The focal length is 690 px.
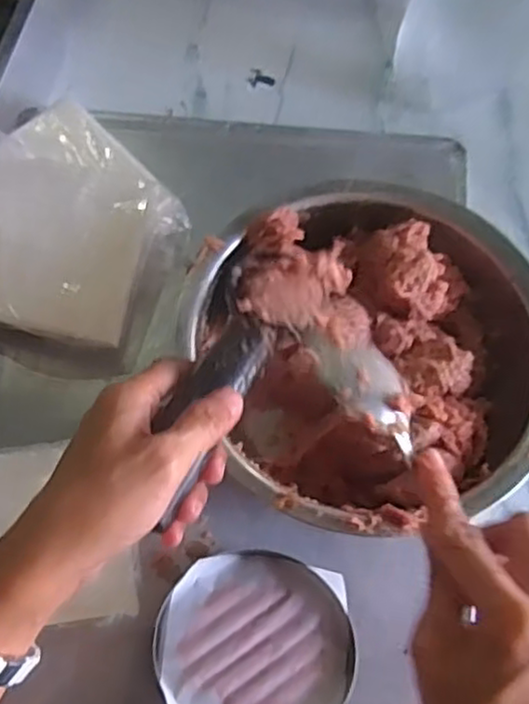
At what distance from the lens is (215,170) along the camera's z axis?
55.4 centimetres

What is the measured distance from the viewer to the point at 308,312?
348 millimetres

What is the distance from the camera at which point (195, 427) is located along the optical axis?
288 mm

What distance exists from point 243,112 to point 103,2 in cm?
14.7

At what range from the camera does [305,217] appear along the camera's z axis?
457mm

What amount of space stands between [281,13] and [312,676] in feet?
1.631

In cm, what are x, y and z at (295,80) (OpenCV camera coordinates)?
(1.5, -19.7, 58.4)

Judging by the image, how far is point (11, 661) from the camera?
25.9 cm

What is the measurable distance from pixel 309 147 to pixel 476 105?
0.417 feet

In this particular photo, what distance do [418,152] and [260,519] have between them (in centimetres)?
30.2

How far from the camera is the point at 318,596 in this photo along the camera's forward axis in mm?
408

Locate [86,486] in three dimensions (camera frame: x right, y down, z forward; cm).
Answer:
(-7.2, 5.5, 26.4)

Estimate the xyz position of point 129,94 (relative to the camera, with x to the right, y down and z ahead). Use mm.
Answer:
(-108, -188, 558)

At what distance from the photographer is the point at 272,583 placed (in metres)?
0.408

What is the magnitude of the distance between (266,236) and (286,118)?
0.175 metres

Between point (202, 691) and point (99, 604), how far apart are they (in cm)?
7.9

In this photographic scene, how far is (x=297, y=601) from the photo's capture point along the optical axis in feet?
1.332

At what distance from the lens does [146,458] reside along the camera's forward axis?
10.63 inches
